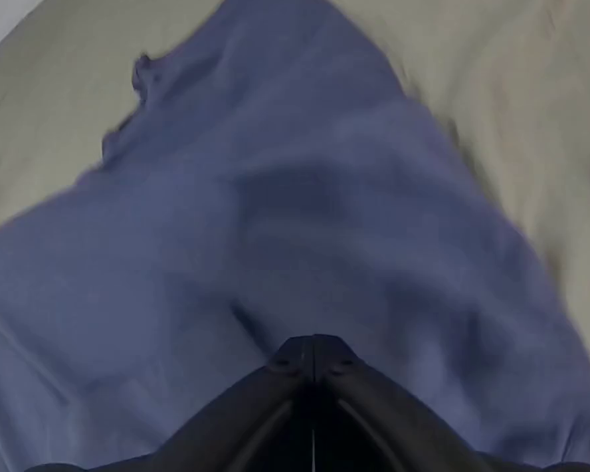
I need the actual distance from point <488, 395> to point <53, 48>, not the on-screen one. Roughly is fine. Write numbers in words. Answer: six hundred forty-five millimetres
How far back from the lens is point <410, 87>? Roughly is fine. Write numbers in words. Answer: one hundred eighty-three millimetres
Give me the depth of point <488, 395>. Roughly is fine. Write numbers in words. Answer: one hundred twenty-three millimetres
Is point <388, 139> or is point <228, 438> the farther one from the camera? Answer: point <388, 139>
